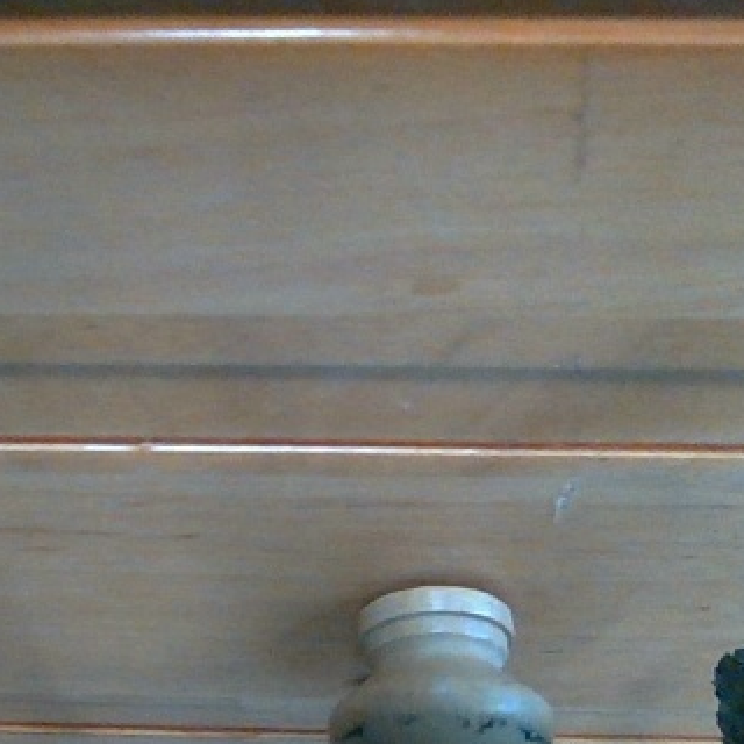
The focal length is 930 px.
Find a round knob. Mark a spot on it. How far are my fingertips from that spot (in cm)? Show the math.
Where the fingertips would meet: pixel (321, 672), depth ≈ 10.0 cm
Round knob: pixel (440, 726), depth ≈ 9.1 cm
Forward = object depth − fingertip depth = 9.1 − 10.0 = -0.9 cm
Right of the fingertips ≈ 1.1 cm
Down from the fingertips ≈ 0.3 cm
Distance = √(forward² + right² + down²) = √((-0.9)² + 1.1² + 0.3²) = 1.5 cm
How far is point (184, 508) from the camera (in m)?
0.092
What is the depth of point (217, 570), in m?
0.100
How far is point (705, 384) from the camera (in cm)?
7.7
